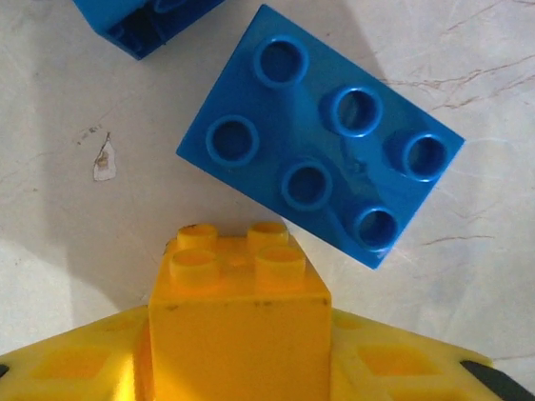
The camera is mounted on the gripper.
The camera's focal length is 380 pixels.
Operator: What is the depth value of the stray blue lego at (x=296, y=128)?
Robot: around 6.9 centimetres
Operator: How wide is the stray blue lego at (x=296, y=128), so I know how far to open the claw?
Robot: around 3.1 centimetres
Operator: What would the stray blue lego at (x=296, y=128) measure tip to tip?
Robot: around 4.6 centimetres
